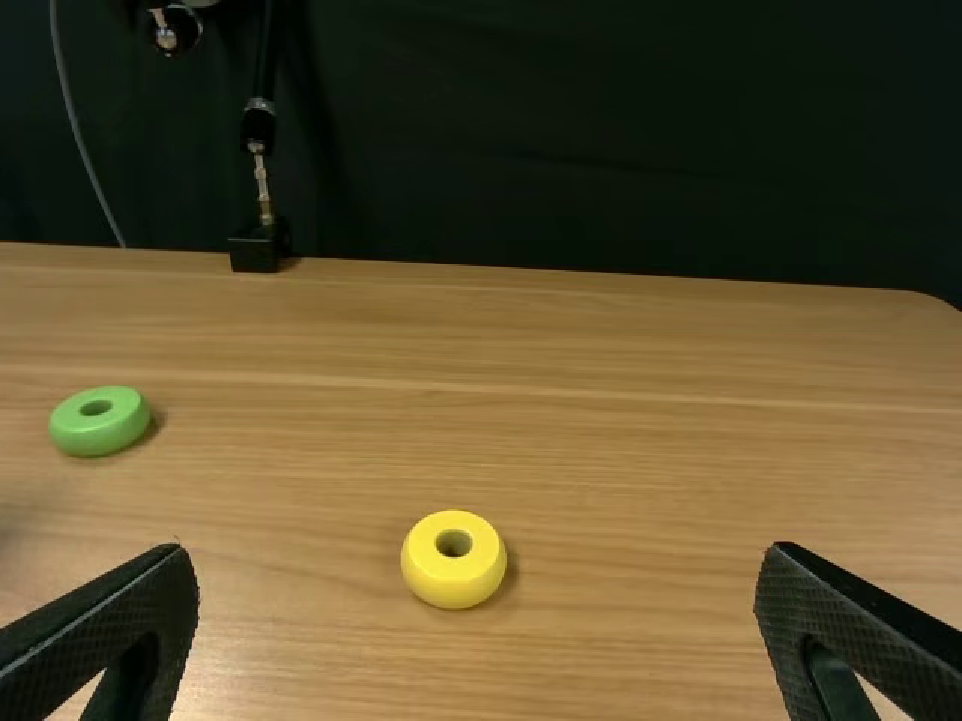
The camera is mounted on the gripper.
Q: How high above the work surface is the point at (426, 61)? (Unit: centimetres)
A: It's 18.5 centimetres up.
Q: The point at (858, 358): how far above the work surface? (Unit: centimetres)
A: Its height is 0.0 centimetres.
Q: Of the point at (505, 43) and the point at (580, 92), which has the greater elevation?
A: It's the point at (505, 43).
